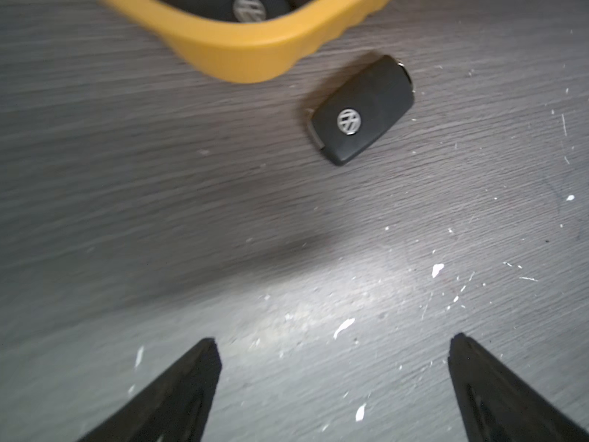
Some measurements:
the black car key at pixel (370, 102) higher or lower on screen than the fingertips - Higher
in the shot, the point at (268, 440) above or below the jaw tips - Below
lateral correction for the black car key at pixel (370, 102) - Right
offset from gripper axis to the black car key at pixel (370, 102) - Right 2.1cm, up 7.8cm
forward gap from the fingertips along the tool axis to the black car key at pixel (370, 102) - 8.3cm
